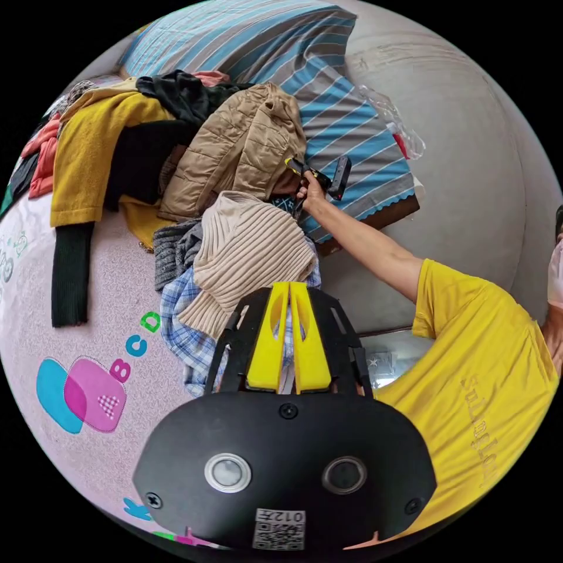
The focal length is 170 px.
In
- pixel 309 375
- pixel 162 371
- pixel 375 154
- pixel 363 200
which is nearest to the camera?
pixel 309 375

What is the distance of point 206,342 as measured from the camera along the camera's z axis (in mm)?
301

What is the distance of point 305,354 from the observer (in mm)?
73

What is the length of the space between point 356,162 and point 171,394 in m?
0.945

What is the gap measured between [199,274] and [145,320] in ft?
0.505

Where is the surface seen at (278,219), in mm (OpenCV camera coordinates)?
(-11, -152, 354)

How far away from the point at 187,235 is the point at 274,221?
186 millimetres

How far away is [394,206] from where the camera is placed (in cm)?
61.5

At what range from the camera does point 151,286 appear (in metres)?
0.285

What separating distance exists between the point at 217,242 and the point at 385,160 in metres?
0.721

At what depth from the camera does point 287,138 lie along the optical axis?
43.5 cm

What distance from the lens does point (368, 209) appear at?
67.7 cm

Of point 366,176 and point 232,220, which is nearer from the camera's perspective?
point 232,220

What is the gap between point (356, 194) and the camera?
63.9 centimetres

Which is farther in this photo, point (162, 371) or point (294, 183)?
point (294, 183)

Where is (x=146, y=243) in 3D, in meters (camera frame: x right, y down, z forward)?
(-0.312, -0.099, 0.289)

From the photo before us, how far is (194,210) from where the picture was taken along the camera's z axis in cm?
35.8

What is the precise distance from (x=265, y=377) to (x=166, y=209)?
46.2 centimetres

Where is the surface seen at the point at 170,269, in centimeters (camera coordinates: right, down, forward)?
(-23.9, -3.6, 29.9)

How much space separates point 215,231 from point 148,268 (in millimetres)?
176

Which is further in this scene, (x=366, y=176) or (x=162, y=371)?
(x=366, y=176)

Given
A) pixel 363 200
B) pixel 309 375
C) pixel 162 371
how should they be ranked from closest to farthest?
pixel 309 375 → pixel 162 371 → pixel 363 200

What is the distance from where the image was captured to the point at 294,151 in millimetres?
478
